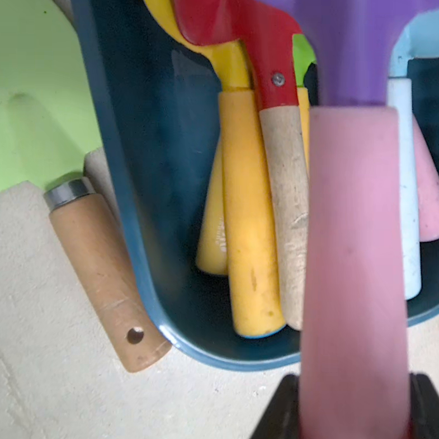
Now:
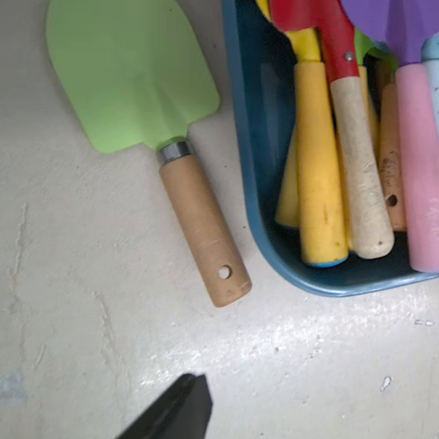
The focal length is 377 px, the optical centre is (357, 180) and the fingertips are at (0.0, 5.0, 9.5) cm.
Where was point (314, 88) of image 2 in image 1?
[240, 124]
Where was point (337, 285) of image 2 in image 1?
[276, 352]
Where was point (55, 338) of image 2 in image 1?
out of view
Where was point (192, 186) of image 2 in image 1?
[89, 236]
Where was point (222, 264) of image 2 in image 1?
[130, 328]
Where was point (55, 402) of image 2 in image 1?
out of view
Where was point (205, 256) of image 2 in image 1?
[109, 318]
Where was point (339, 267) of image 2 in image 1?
[272, 337]
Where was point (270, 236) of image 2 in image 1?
[189, 291]
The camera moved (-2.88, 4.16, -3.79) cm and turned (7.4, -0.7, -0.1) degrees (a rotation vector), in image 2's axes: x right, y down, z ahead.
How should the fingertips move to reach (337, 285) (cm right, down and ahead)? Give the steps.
In image 1: (276, 352)
Lens distortion: small
Corrected for the turn = (276, 352) rotated by (-7.4, 0.7, 0.1) degrees = (275, 414)
Disparity in y = 414 - 285 = 129 px
Pixels from centre = 414 - 180 = 234 px
Depth = (focal length * move down - pixels from centre * move ahead) / disparity = (377 * 4.16 - 234 * (-3.79)) / 129 = (1568.32 - (-886.86)) / 129 = 2455.18 / 129 = 19.0 cm
Right of the camera ≈ -1.0 cm
Down from the camera ≈ 5.0 cm
From the fingertips = (right, down, depth) - fingertips = (-1.0, 5.0, 19.0) - (0.0, 5.0, 9.5) = (-1.0, 0.0, 9.5) cm
Is that point where the fingertips would close? no
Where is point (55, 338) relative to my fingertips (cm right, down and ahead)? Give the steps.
In image 1: out of view, so can't triangulate
Estimated depth ≈ 20.7 cm
Right of the camera ≈ -16.6 cm
Down from the camera ≈ 8.2 cm
From the fingertips = (right, down, depth) - fingertips = (-16.6, 8.2, 20.7) - (0.0, 5.0, 9.5) = (-16.6, 3.2, 11.2) cm
Is that point where the fingertips would close? no
